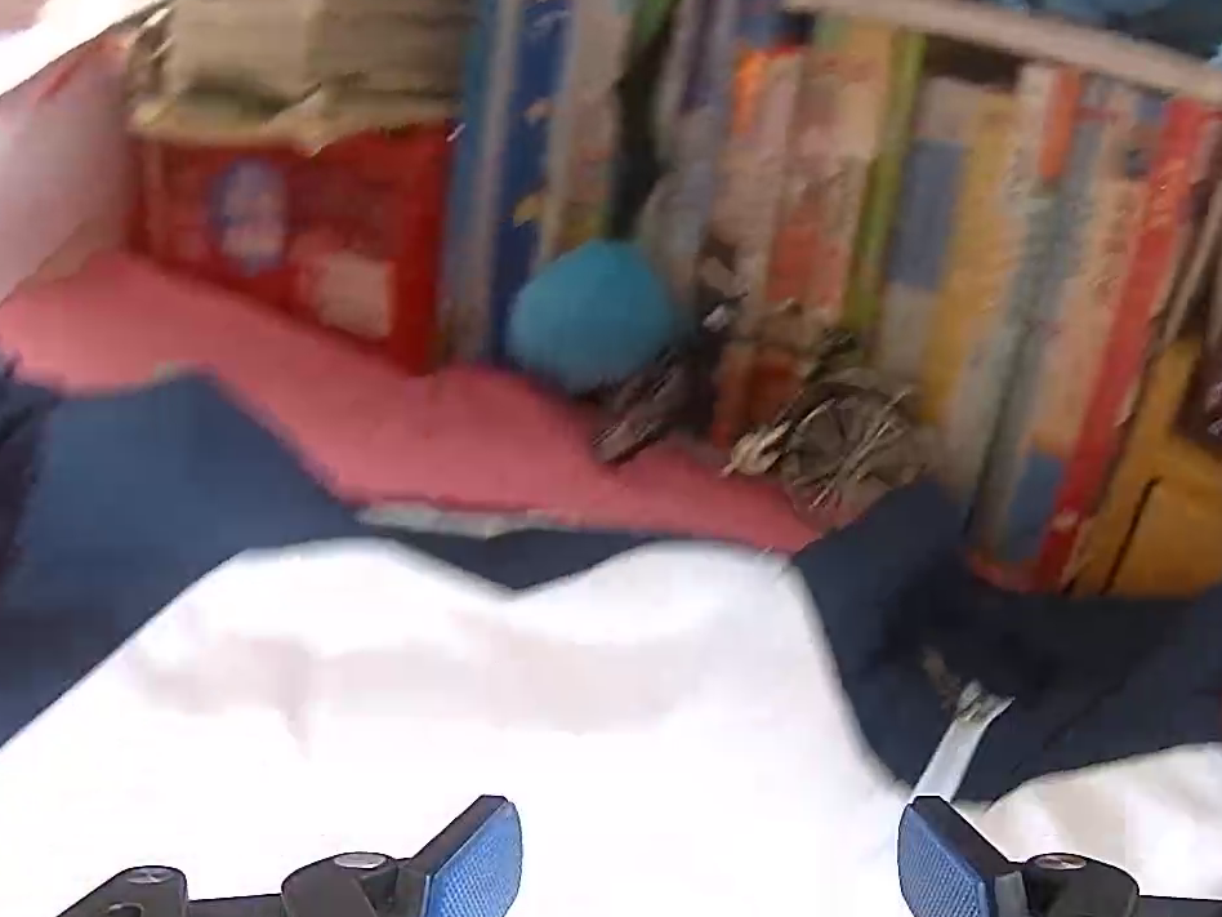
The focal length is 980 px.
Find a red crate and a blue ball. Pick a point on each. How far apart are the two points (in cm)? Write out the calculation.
Red crate: pixel (330, 237), depth ≈ 50.2 cm
Blue ball: pixel (596, 314), depth ≈ 43.5 cm
Offset in the image plane ≈ 18.1 cm
Depth offset = 50.2 - 43.5 = 6.7 cm
Total distance = √(offset in the image plane² + depth offset²) = √(18.1² + 6.7²) = 19.3 cm
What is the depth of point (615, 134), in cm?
42.1
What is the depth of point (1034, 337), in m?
0.389
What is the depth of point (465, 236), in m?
0.475
